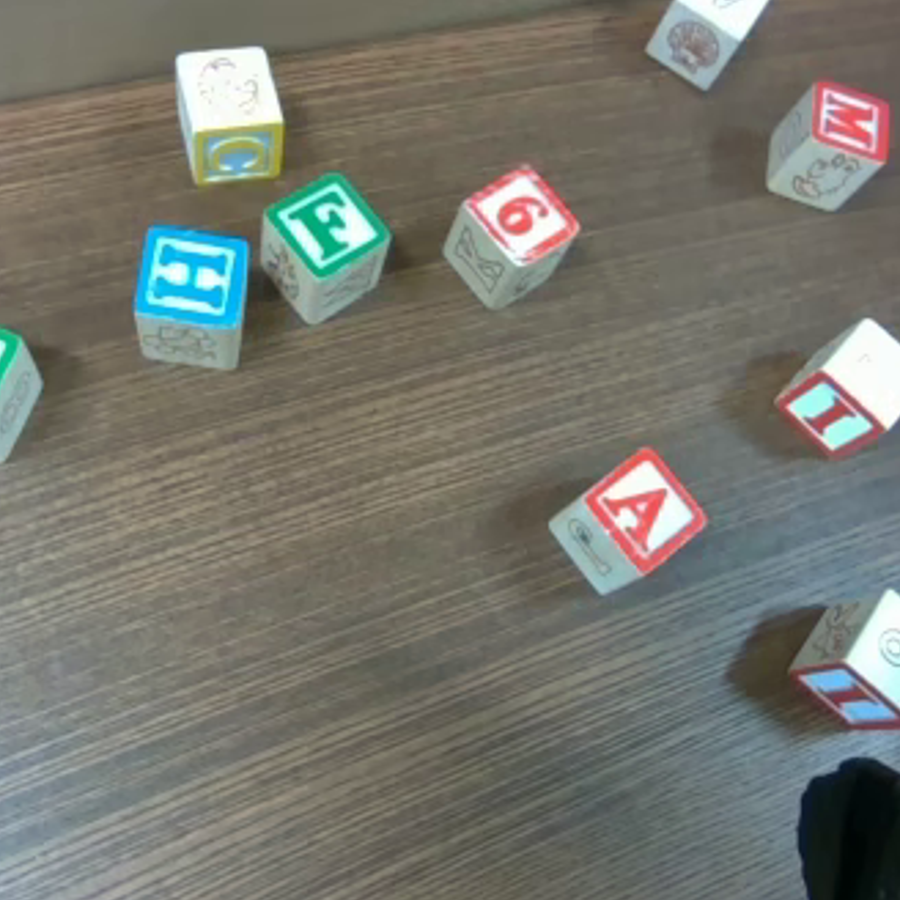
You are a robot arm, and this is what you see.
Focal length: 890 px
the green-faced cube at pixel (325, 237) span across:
3.8 cm
